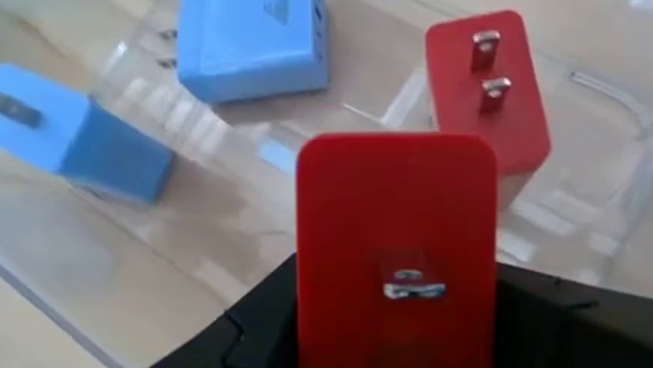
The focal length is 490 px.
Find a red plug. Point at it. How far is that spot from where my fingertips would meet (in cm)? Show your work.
Where the fingertips would meet: pixel (381, 273), depth ≈ 10.9 cm
Red plug: pixel (488, 102), depth ≈ 12.6 cm
Ahead = object depth - fingertip depth = 12.6 - 10.9 = 1.7 cm
Right of the fingertips ≈ 2.9 cm
Down from the fingertips ≈ -4.1 cm
Total distance = √(ahead² + right² + down²) = √(1.7² + 2.9² + (-4.1)²) = 5.3 cm
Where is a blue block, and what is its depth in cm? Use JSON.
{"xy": [251, 21], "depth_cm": 18.6}
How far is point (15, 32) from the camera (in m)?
0.254
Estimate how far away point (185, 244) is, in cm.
20.5
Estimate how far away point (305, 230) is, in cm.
7.0
